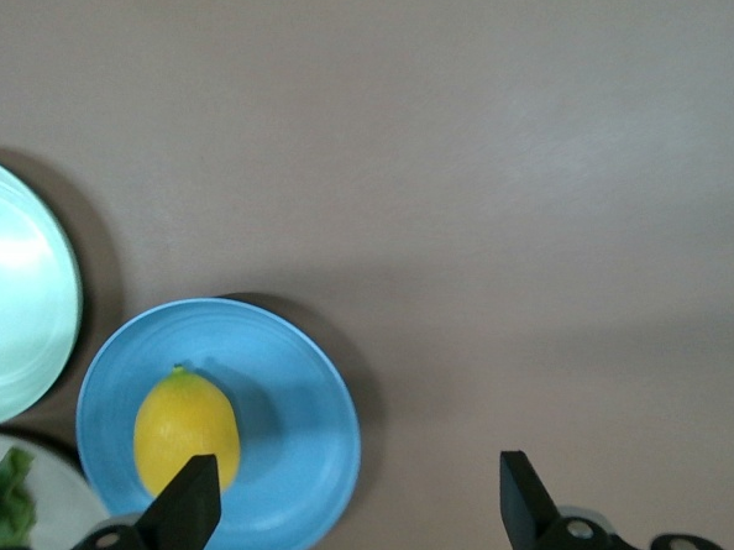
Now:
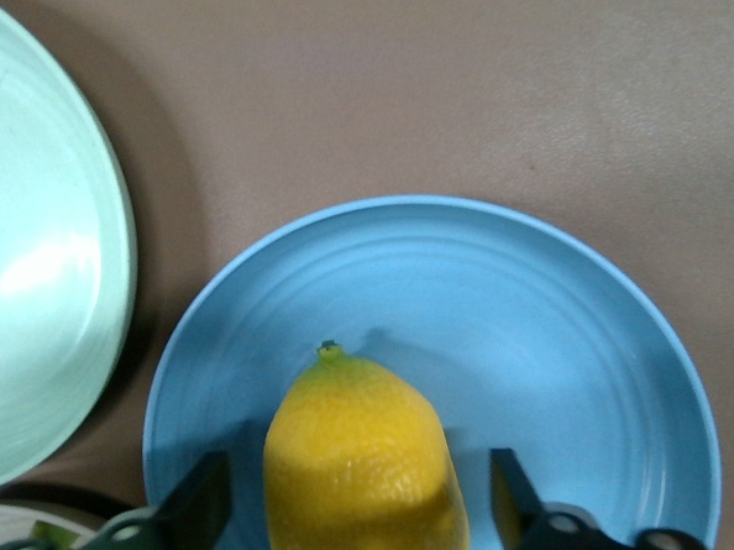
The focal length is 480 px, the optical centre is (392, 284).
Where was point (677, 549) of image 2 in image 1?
on the gripper
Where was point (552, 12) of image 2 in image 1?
[307, 210]
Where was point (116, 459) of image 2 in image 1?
[64, 413]
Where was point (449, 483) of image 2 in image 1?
[226, 436]
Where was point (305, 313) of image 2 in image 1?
[173, 345]
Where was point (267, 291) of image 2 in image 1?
[153, 332]
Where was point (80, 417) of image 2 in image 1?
[47, 388]
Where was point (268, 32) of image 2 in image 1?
[165, 198]
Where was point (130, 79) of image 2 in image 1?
[89, 210]
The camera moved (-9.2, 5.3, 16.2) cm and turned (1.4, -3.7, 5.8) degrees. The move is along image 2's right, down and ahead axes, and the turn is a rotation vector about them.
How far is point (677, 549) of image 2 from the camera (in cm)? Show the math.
In image 1: it moves with the camera, so can't triangulate
Depth by eye ≈ 9.5 cm
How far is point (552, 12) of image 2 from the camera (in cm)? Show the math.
In image 1: (307, 210)
Lens distortion: small
With the camera's turn undone = (307, 210) rotated by (-1.4, 3.7, -5.8) degrees = (332, 230)
Parallax in x = 332 - 552 = -220 px
Pixels from centre = 332 - 392 = -60 px
Depth = (focal length × move right - pixels from centre × move ahead) / parallax = (480 × (-9.2) - (-60) × 16.2) / (-220) = (-4416 - (-972)) / (-220) = -3444 / (-220) = 15.7 cm
